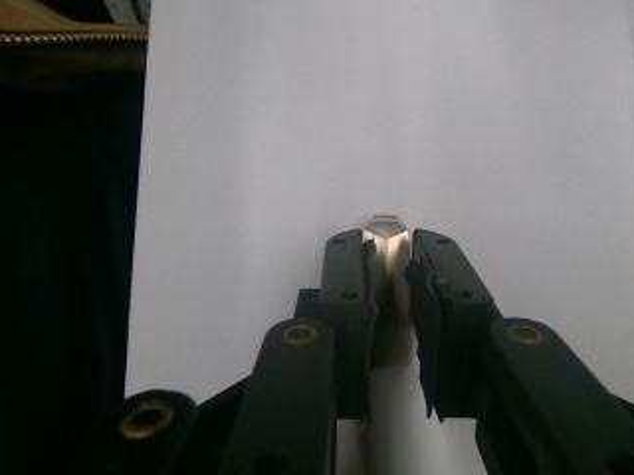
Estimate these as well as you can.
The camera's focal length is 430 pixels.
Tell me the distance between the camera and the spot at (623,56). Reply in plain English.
Looks like 4.5 inches.
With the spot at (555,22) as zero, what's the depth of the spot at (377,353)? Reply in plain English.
Around -0.9 inches, I think.
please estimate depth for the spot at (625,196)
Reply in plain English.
Approximately 4.3 inches.
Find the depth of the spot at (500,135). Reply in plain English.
Depth: 4.5 inches.
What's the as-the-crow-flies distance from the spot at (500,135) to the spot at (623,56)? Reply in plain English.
I get 1.7 inches.
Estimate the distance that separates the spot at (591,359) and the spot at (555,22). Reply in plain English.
About 3.7 inches, straight-line.
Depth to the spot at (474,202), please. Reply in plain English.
Around 4.4 inches.
